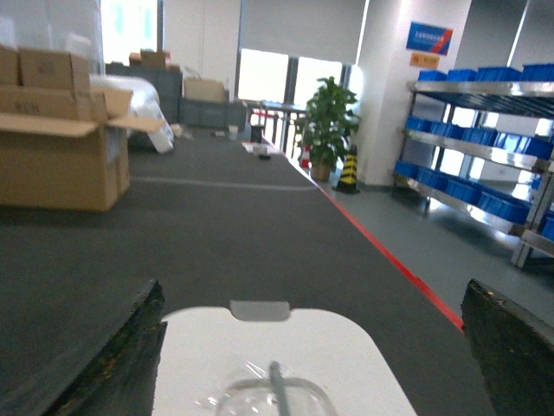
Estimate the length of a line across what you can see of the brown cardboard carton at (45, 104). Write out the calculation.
True size ≈ 6.8 cm
Opposite edges: (44, 116), (47, 90)
Size in pixels = √((47 − 44)² + (116 − 90)²) = 26 px
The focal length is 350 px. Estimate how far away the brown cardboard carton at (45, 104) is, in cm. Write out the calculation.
Depth = focal length × true size / size in pixels = 350 × 6.8 / 26 = 91.5 cm
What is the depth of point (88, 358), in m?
0.067
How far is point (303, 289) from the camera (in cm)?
75.0
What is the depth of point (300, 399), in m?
0.280
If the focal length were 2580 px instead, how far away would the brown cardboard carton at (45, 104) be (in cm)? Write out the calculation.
Depth = focal length × true size / size in pixels = 2580 × 6.8 / 26 = 674.8 cm
